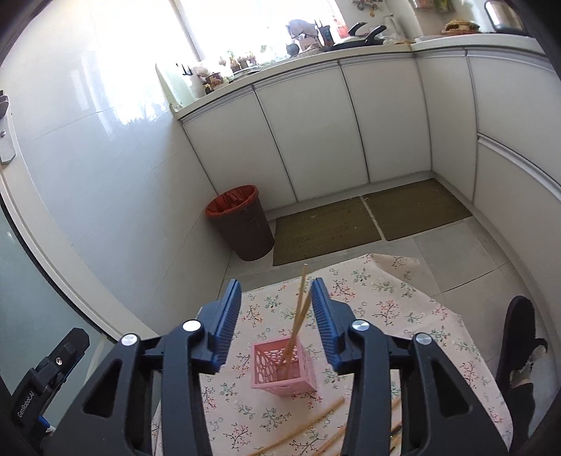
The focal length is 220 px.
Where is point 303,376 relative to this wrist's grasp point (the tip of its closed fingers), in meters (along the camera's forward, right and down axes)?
(0.101, 0.033, 0.147)

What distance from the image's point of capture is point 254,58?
1.124 metres

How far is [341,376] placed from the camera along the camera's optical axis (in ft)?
0.944

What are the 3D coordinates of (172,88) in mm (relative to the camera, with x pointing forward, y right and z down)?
(805, -514, -708)

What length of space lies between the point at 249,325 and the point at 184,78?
1311 millimetres

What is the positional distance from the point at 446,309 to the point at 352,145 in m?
0.842

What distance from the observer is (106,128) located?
1.527 feet

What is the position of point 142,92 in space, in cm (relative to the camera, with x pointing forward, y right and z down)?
(62.9, -55.8, -57.9)

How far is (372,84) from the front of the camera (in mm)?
728

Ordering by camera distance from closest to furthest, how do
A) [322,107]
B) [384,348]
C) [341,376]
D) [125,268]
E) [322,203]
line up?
[384,348] < [341,376] < [125,268] < [322,107] < [322,203]

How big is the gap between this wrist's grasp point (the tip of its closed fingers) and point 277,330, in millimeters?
317

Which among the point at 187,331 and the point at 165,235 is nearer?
the point at 187,331

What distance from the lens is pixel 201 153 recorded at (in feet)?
3.247

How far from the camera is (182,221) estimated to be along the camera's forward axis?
810 millimetres

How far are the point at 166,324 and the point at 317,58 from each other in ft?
3.790

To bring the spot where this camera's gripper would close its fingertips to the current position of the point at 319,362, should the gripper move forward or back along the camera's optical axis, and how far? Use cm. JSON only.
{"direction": "forward", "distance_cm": 19.5}

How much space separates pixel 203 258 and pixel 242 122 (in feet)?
2.074

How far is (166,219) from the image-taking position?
2.353ft

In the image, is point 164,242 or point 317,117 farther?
point 317,117

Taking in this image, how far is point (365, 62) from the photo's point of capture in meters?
0.666

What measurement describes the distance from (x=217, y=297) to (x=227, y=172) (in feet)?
2.009

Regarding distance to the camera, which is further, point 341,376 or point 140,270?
point 140,270

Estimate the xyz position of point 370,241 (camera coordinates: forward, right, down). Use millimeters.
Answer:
(851, 394, 38)

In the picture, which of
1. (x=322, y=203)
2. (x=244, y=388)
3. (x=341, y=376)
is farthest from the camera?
(x=322, y=203)

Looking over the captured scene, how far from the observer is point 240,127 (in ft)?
2.971

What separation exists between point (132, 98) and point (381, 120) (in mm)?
1078

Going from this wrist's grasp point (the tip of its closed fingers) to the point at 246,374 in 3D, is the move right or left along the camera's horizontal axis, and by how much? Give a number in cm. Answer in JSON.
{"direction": "left", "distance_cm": 5.9}
